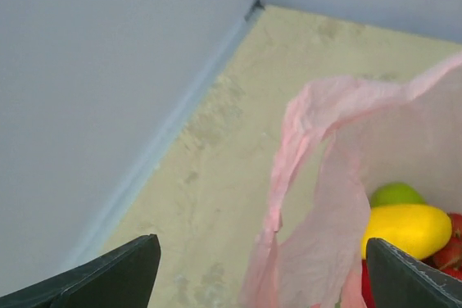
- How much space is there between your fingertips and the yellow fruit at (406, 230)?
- 0.26 meters
